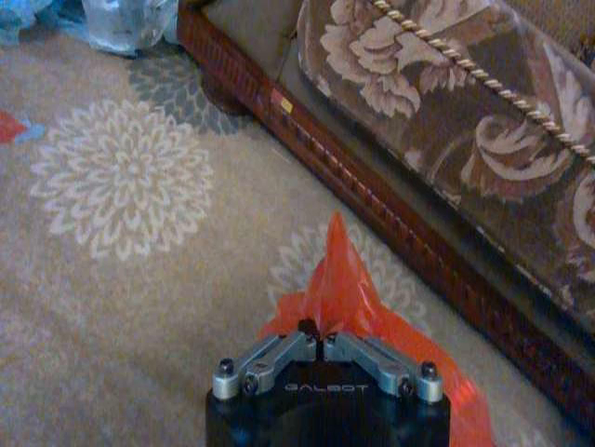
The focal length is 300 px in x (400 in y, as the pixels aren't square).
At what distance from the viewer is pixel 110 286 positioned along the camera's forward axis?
51.7cm

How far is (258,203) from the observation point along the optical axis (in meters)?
0.73

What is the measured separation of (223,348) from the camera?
0.55 m

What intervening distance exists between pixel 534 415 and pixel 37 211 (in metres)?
1.16

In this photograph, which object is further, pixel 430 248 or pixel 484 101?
pixel 430 248

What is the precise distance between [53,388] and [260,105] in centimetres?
55.6

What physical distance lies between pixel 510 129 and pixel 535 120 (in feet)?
0.10

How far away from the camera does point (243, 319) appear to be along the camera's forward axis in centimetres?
58.7

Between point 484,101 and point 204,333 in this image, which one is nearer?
point 484,101

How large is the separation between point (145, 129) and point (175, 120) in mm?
75

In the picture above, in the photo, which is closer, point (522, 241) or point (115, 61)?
point (522, 241)

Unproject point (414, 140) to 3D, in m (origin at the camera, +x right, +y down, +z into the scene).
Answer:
(0.194, -0.113, 0.524)

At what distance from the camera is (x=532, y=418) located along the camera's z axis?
0.78 meters

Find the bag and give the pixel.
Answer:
[338,278]

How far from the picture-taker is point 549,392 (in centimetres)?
72.3

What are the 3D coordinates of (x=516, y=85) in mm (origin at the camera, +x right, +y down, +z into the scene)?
(323, -161, 455)

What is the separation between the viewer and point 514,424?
747 mm

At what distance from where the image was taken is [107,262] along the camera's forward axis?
0.53 metres
